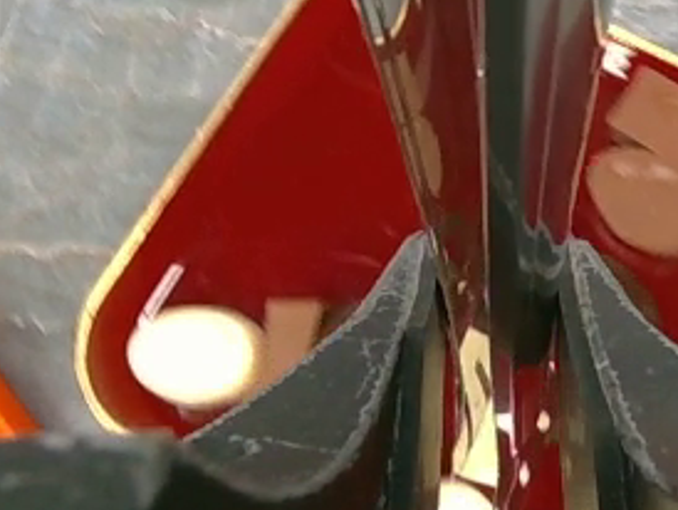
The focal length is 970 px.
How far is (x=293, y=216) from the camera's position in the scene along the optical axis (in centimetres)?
29.9

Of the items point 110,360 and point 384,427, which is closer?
point 384,427

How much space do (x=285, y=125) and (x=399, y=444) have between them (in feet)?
0.704

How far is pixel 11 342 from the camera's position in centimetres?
31.5

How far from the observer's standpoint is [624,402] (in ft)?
0.285

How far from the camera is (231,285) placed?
0.299 m

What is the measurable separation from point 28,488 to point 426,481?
0.094 meters

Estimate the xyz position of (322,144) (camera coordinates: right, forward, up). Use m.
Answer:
(-0.004, 0.301, 0.034)

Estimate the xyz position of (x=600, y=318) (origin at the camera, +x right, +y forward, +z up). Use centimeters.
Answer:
(3.0, 11.1, -0.7)

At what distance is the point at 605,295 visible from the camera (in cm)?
11.8

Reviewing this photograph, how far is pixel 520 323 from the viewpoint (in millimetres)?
126

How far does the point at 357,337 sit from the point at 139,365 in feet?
0.626

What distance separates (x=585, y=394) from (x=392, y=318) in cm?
2.4

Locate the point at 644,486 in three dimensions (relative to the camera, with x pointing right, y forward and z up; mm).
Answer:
(21, 65, -16)

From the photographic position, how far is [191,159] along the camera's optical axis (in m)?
0.292

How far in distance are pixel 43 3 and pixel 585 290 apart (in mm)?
268

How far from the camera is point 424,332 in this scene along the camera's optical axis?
0.387ft

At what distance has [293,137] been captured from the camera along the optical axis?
0.994 feet
